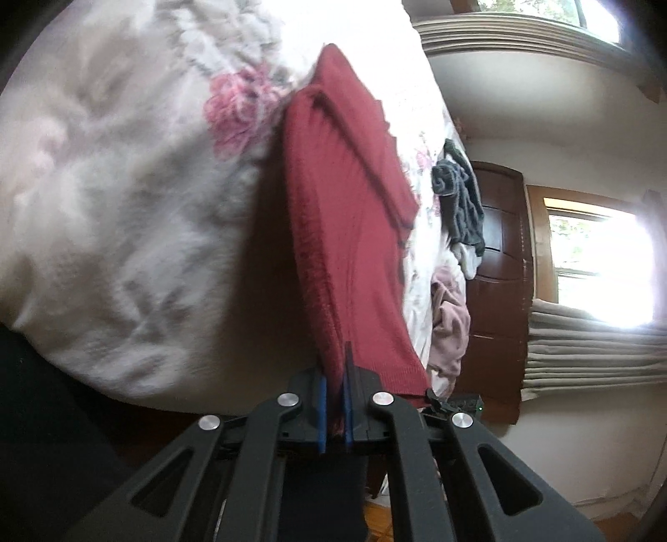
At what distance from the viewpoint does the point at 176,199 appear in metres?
0.15

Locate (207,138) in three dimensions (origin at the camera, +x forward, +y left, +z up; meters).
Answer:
(0.160, 0.098, 0.113)

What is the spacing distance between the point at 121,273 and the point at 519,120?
8.460ft

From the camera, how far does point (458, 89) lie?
139.3cm

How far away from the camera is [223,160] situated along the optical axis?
0.18 m

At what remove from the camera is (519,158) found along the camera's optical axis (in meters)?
1.54

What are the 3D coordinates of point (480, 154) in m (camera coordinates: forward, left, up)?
(1.677, -1.216, 1.064)

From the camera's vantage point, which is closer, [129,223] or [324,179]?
[129,223]

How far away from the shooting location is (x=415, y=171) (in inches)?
27.50

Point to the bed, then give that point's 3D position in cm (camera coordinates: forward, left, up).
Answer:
(125,209), at (11.9, 13.2, 4.7)

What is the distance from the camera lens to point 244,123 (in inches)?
7.32

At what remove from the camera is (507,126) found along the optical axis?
1542mm

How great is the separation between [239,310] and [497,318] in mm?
1421

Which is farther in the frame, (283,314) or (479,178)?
(479,178)

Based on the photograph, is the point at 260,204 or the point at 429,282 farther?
the point at 429,282

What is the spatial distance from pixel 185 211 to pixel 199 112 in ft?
0.27

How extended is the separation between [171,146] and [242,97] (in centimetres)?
8.8

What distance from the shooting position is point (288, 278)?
0.26 metres
